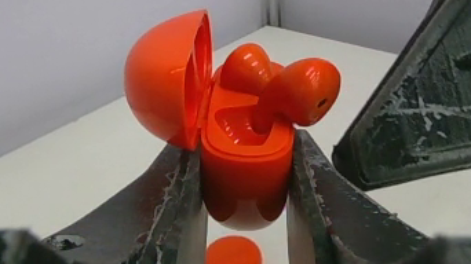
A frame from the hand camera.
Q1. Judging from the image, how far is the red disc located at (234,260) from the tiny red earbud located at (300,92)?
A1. The actual distance between the red disc located at (234,260) and the tiny red earbud located at (300,92) is close to 0.351 meters.

